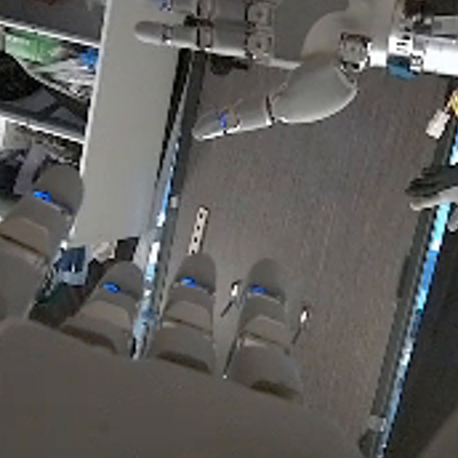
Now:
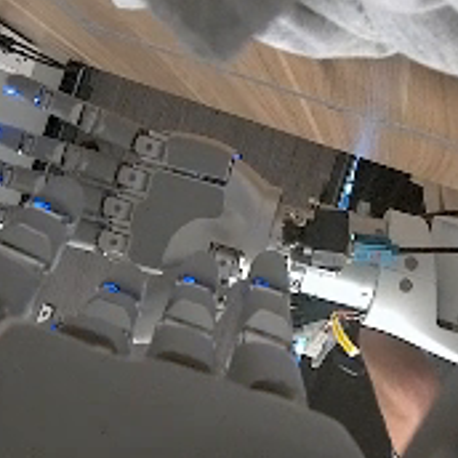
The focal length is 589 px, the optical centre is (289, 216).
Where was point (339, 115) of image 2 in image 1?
out of view
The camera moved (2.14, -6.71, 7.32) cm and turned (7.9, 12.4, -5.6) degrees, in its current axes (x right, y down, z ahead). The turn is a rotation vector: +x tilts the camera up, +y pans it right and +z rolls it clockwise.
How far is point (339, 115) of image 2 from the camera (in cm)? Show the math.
In image 1: out of view, so can't triangulate
Estimated depth ≈ 60.1 cm
